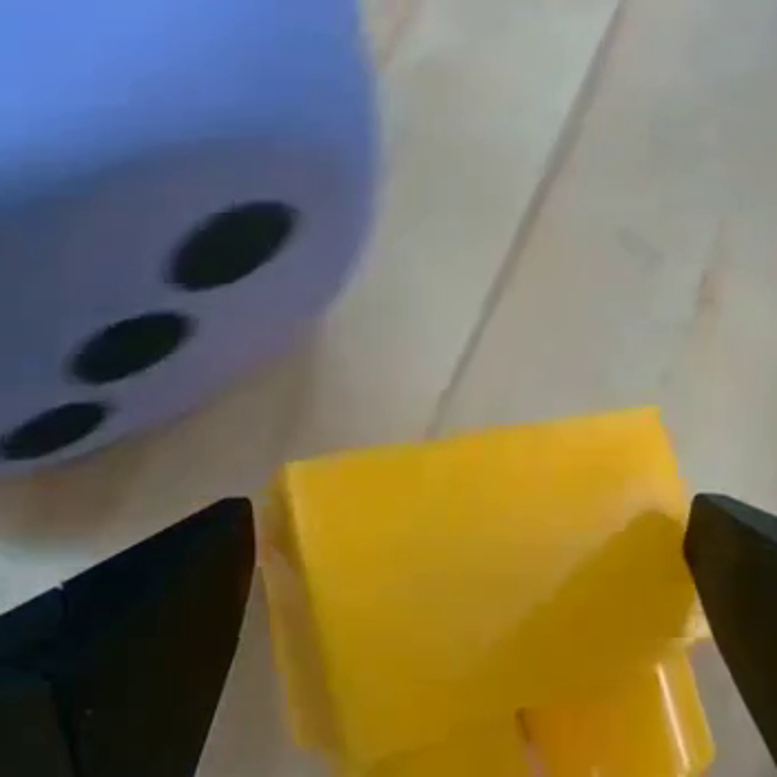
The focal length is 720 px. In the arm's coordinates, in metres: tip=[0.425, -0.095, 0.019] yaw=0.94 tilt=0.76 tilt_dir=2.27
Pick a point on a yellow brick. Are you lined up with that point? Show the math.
Yellow brick: pixel (479, 587)
Spot straight below the gripper: (482, 530)
Error right in the image ≈ -0.004 m
Error up in the image ≈ -0.010 m
Image right, in the arm's axes = (cos(yaw), sin(yaw)) = (cos(0.94), sin(0.94)) = (0.590, 0.808)
Image up, in the arm's axes = (-sin(yaw), cos(yaw)) = (-0.808, 0.590)
Move = error right · image right + error up · image up = -0.004 · (0.590, 0.808) + (-0.010) · (-0.808, 0.590) = (0.006, -0.009) m
Goal = tip + move = (0.425, -0.095) + (0.006, -0.009) = (0.431, -0.104) m
Length of the move = √(0.006² + (-0.009)²) = 0.011 m
Lined up (within 0.02 m)? 0.011 < 0.02, so yes
